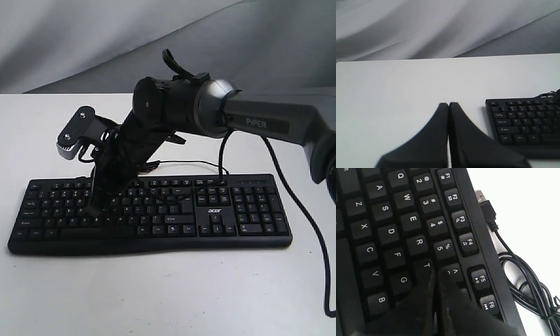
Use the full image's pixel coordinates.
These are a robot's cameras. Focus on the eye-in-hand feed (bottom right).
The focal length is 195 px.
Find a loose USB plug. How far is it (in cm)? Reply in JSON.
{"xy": [485, 204], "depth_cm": 17.4}
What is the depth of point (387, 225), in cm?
15.1
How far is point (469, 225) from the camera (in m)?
0.153
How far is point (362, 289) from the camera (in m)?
0.143
